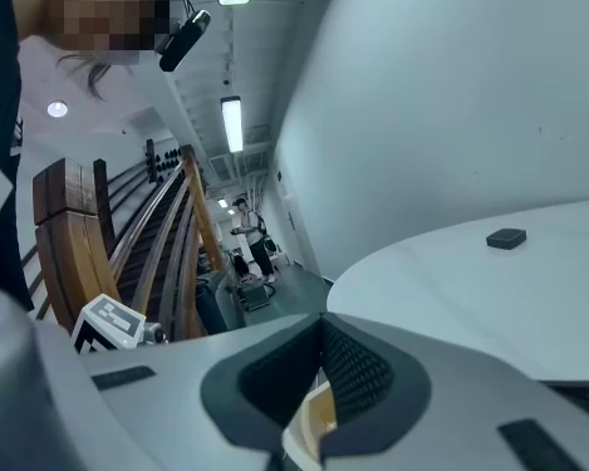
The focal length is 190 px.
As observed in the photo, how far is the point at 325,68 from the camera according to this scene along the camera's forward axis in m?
1.021

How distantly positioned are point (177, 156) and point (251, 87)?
5306mm

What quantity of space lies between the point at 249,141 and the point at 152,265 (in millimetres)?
2861

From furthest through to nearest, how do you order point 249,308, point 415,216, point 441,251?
point 249,308
point 415,216
point 441,251

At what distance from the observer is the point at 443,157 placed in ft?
1.822

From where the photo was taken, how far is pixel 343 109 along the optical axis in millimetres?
1040

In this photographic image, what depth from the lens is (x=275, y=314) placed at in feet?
7.514

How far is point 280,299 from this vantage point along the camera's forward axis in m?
2.714

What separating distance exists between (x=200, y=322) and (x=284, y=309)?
110.0cm

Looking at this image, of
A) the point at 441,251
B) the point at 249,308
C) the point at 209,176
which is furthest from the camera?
the point at 209,176

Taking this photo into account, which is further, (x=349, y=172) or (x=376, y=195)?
(x=349, y=172)

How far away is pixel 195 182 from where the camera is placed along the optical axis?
91.19 inches

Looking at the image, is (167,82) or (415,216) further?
(167,82)

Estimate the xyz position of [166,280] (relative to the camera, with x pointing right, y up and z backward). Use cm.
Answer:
(-74.1, -26.8, -100.8)

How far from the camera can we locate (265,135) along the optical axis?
306.0 centimetres

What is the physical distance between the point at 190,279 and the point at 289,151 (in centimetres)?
186.5

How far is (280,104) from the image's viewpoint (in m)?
2.106

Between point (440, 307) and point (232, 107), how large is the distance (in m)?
2.288

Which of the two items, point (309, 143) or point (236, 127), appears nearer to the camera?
point (309, 143)

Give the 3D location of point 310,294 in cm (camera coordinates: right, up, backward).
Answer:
(21.3, -81.3, -255.4)

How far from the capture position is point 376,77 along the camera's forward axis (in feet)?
2.274

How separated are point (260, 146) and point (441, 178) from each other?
3142 mm

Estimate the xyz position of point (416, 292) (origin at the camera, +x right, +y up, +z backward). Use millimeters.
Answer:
(208, -103, -284)
